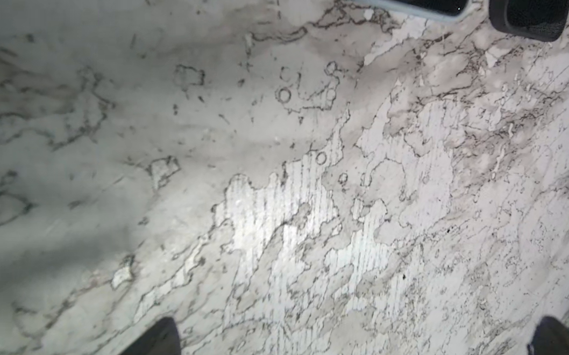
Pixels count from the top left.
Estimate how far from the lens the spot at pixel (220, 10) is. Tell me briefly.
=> Estimated at 11.4 cm.
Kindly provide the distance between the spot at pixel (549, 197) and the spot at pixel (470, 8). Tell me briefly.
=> Approximately 19.6 cm.
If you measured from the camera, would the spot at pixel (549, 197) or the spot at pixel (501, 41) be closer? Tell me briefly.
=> Closer: the spot at pixel (501, 41)
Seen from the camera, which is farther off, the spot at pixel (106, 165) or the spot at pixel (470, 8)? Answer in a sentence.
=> My answer is the spot at pixel (470, 8).
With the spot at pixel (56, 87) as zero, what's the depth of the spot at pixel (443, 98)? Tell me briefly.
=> 7.0 cm behind.
